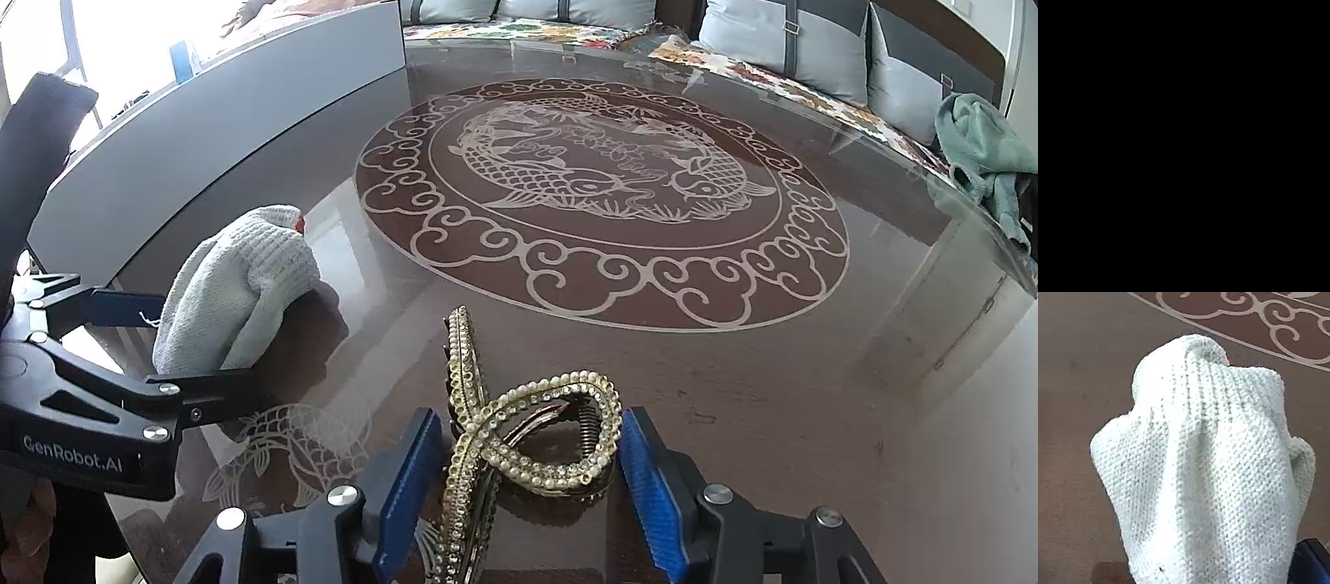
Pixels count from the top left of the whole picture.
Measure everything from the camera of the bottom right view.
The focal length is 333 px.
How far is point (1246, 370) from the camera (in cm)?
9.6
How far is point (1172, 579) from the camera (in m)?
0.078
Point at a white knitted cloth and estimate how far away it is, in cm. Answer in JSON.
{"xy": [1207, 499], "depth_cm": 8.1}
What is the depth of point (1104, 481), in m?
0.093
